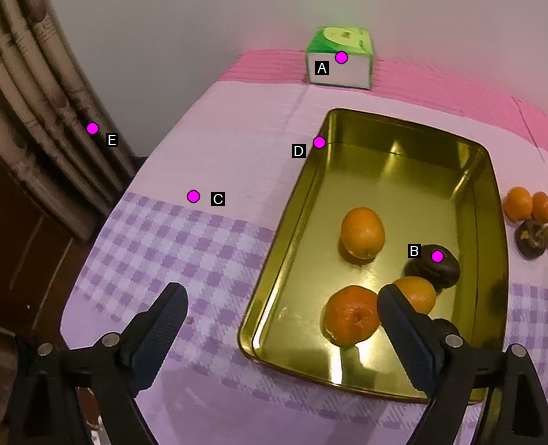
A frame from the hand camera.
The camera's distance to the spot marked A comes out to 29.8 cm.
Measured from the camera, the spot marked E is 76.1 cm away.
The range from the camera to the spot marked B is 16.6 cm.
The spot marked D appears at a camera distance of 23.0 cm.
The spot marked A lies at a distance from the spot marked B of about 28.9 cm.
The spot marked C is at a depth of 26.2 cm.
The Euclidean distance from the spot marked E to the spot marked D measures 94.8 cm.
